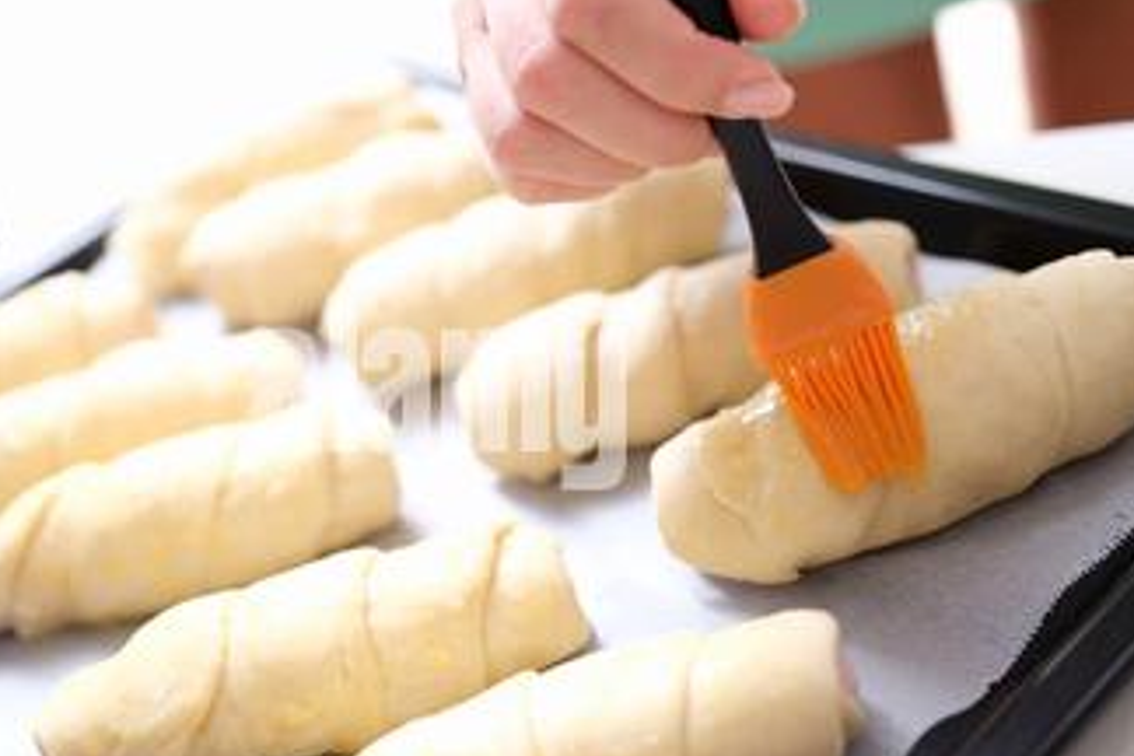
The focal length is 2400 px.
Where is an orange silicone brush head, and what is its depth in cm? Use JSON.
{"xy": [838, 365], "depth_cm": 50.3}
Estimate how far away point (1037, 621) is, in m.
0.49
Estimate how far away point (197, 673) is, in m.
0.52
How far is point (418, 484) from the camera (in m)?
0.60
